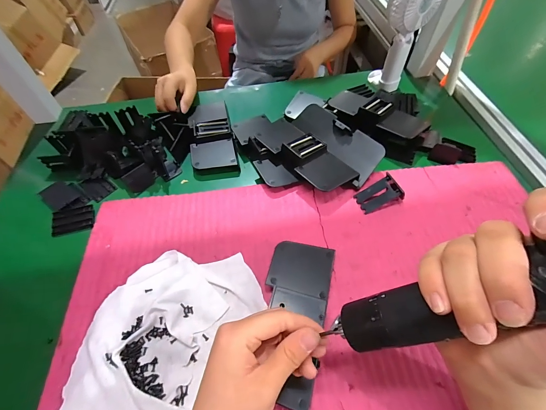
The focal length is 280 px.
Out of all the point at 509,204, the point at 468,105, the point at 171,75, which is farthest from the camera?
the point at 468,105

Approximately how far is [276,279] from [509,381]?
0.205 metres

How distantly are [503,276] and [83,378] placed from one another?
36.1 cm

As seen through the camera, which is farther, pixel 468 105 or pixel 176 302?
pixel 468 105

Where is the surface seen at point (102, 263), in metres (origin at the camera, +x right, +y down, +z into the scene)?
(-0.215, 0.074, 0.351)

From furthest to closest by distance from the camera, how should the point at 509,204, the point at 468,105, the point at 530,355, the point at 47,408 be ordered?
the point at 468,105 → the point at 509,204 → the point at 47,408 → the point at 530,355

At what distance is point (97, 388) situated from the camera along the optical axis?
0.273 m

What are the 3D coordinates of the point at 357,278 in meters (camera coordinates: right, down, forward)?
(0.102, 0.088, 0.334)

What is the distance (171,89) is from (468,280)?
486mm

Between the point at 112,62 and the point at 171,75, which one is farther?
the point at 112,62

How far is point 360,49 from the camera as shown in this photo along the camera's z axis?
1722mm

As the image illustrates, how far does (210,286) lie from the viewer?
32.6cm

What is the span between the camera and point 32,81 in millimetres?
459

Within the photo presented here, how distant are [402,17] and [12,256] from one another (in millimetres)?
672

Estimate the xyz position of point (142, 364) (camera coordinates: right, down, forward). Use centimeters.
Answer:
(-13.5, 16.5, 28.8)

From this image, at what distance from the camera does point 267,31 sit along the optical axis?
0.765m

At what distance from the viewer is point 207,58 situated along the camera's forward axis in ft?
4.297

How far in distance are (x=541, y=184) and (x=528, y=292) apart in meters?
0.415

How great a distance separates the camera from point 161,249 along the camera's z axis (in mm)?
364

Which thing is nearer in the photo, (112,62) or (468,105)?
(468,105)

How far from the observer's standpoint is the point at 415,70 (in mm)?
570

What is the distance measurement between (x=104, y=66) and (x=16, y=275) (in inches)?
75.75

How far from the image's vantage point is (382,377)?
10.88 inches
